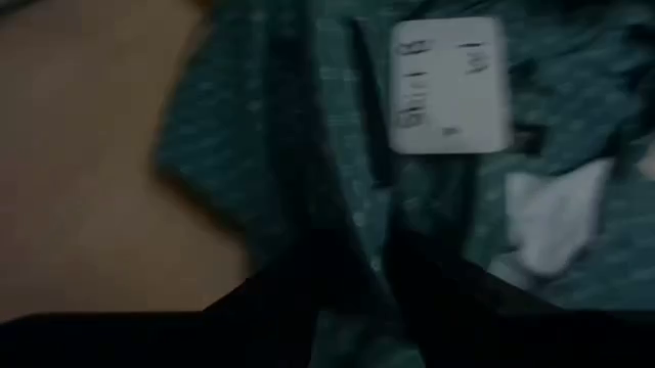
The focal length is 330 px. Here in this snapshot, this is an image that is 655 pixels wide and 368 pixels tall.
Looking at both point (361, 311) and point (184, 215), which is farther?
point (184, 215)

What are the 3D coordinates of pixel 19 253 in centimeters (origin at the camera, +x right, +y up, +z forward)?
(-9.4, -2.0, 10.0)

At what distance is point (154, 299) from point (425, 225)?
0.089m

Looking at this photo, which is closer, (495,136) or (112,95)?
(495,136)

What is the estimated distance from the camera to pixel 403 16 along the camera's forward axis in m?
0.117

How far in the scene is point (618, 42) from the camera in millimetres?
123

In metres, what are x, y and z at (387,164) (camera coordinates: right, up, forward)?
(0.018, 0.007, 0.104)

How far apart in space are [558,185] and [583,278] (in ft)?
0.108

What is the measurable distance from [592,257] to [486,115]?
63 millimetres

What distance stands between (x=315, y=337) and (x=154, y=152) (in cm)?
9.1

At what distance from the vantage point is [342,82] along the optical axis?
0.342ft

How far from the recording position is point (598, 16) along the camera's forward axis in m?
0.124

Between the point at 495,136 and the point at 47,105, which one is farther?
the point at 47,105

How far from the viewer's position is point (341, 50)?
0.351 feet

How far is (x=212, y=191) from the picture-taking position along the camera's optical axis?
0.112m

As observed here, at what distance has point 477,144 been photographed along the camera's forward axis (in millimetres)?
102

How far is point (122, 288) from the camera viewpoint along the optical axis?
10.3cm

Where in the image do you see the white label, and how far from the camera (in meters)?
(449, 87), 0.106 meters
